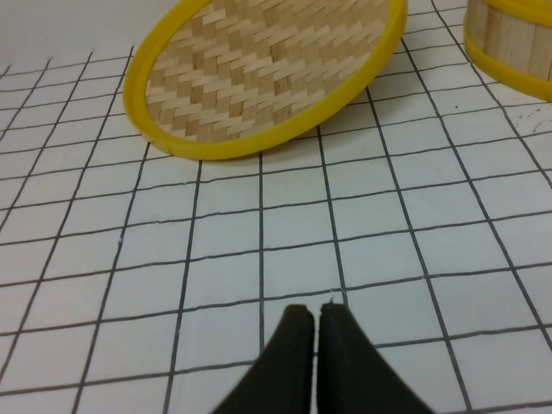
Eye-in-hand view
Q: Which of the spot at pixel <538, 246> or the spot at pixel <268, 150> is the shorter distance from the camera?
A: That would be the spot at pixel <538, 246>.
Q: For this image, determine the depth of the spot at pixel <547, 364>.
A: The spot at pixel <547, 364> sits about 9.4 inches away.
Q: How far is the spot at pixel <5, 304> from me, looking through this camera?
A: Roughly 12.9 inches from the viewpoint.
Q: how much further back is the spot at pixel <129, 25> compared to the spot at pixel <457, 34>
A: It's 3.4 inches deeper.
